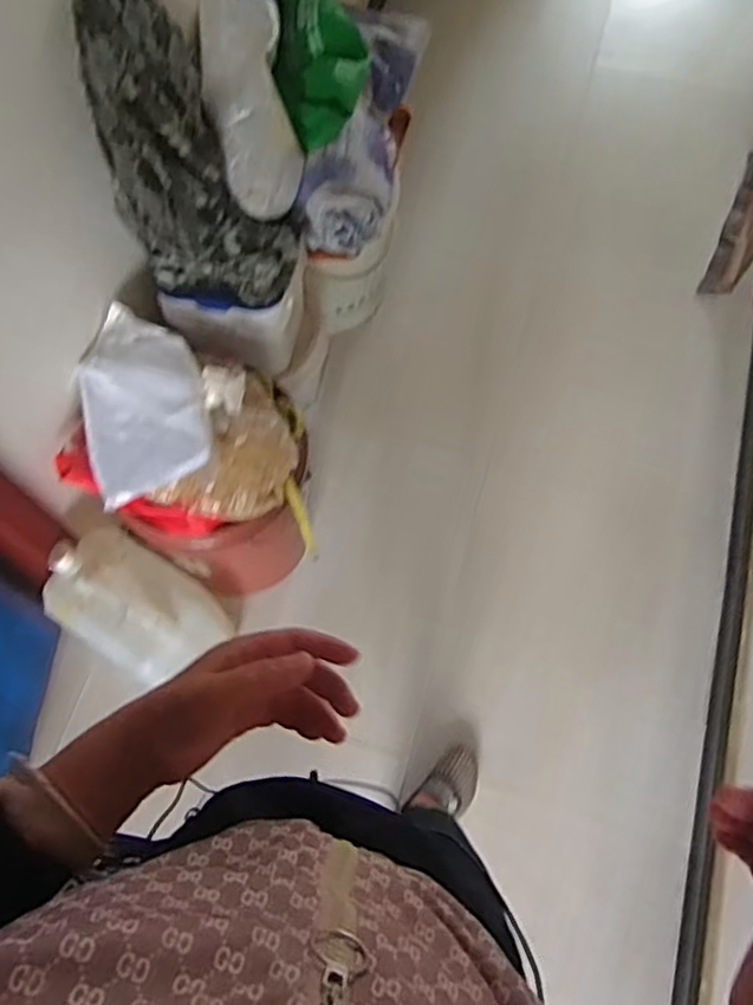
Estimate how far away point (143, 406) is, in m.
1.024
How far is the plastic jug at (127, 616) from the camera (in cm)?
113.0
